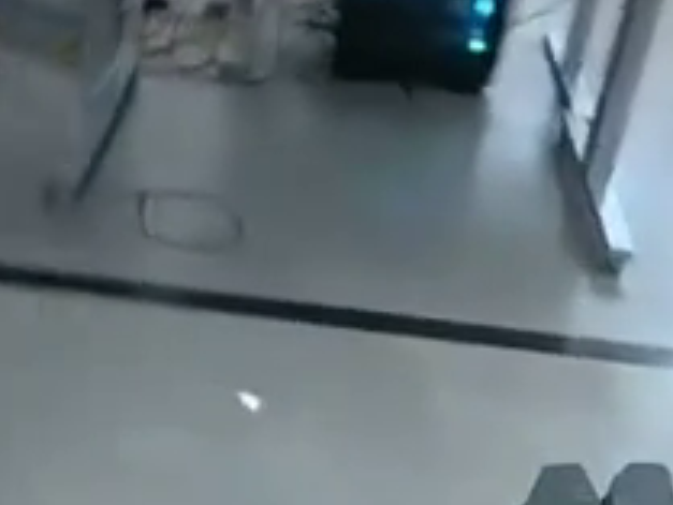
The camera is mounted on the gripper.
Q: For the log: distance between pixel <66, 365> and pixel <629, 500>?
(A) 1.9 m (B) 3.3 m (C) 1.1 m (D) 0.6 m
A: A
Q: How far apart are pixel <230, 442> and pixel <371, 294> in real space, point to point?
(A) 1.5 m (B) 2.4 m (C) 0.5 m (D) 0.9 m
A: C
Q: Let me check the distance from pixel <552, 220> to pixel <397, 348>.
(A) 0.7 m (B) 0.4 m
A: A
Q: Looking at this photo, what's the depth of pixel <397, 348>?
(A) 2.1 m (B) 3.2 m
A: A
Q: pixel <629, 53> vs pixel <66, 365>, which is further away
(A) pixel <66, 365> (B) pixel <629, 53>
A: B
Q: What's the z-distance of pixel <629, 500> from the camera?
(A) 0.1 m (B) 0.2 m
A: A
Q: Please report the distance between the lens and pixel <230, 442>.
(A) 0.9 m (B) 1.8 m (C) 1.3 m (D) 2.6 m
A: B
